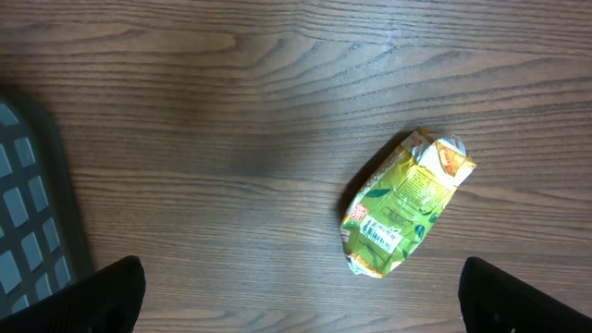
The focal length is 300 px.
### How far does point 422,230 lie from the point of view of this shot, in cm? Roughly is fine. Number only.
25

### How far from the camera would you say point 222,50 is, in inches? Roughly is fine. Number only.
10

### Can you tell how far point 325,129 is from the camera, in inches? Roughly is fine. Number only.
11

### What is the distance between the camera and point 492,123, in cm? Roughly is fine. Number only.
27

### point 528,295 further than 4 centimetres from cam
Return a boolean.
true

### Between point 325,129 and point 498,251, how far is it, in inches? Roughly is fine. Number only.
9

